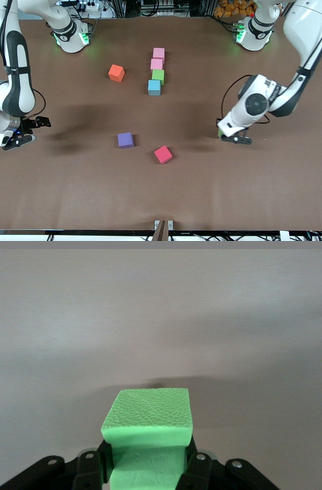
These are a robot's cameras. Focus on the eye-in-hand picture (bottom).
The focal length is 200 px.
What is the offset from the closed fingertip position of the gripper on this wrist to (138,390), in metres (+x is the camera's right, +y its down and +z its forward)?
(-0.010, -0.046, 0.007)

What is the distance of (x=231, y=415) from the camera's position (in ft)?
0.772

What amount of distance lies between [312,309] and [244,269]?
8.7 cm

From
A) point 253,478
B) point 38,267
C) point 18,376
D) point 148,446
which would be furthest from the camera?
point 18,376

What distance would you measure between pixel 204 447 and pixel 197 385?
0.082m

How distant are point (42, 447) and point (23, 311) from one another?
16.7 cm

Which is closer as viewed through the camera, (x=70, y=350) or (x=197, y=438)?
(x=70, y=350)

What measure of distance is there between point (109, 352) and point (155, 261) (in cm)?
10.8

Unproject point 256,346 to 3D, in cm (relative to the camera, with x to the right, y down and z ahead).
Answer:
(10.5, -2.9, 21.7)

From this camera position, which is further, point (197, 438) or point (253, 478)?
point (197, 438)

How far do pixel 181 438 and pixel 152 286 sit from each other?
0.157 m

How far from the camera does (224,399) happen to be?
231mm

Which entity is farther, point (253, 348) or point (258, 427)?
point (258, 427)

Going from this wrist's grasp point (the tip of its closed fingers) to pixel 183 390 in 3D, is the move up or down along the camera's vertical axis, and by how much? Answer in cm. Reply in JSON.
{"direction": "up", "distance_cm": 4.6}

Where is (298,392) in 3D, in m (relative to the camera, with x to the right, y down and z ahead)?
(0.160, 0.024, 0.228)

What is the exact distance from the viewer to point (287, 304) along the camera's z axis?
8.16 inches

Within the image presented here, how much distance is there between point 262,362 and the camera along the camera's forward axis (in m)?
0.221

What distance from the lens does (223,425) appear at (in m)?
0.238

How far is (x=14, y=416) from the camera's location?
0.779 feet

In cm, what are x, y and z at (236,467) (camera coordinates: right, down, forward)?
(4.0, 5.1, 10.3)

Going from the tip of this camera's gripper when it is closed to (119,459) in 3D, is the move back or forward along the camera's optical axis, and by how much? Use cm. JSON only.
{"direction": "back", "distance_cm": 3.6}

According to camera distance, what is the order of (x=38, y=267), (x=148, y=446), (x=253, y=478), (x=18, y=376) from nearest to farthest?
1. (x=253, y=478)
2. (x=148, y=446)
3. (x=38, y=267)
4. (x=18, y=376)

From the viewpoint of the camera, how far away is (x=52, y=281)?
204mm

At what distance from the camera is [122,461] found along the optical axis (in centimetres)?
12.8

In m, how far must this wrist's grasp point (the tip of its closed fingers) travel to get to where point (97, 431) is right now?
0.105

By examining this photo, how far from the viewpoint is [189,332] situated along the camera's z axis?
21.4cm
